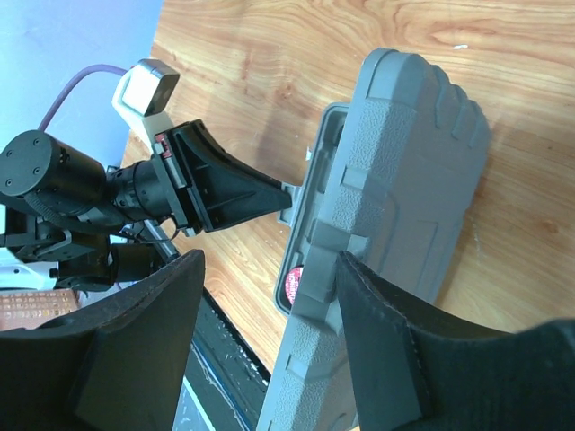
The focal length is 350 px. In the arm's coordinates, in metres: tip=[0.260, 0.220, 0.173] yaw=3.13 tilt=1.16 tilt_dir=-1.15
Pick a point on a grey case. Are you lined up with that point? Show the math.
Grey case: at (384, 195)
Going straight down, the gripper lands at: (425, 257)
Gap right in the picture ≈ 0.039 m (measured in the arm's xy plane; from this camera angle, the point appears left of the landing spot)
Gap up in the picture ≈ 0.026 m
Picture right, in the arm's axes = (cos(yaw), sin(yaw)) = (cos(3.13), sin(3.13)) = (-1.000, 0.012)
Picture up, in the arm's axes = (-sin(yaw), cos(yaw)) = (-0.012, -1.000)
Move = gap right × picture right + gap up × picture up = 0.039 × (-1.000, 0.012) + 0.026 × (-0.012, -1.000) = (-0.039, -0.026) m
Goal = tip + move = (0.260, 0.220) + (-0.039, -0.026) = (0.221, 0.194) m
Length of the move = √((-0.039)² + (-0.026)²) = 0.047 m
Lined up (within 0.02 m)? 0.047 ≥ 0.02, so no
